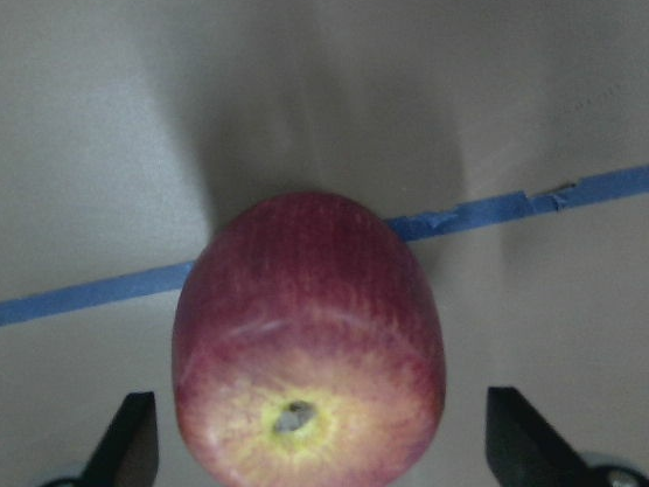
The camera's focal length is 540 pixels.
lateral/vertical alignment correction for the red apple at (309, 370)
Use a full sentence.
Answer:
In the plane at right angles to the fingers, the tool must move to align with the red apple at (309, 370) by 0.5 centimeters left and 2.6 centimeters up.
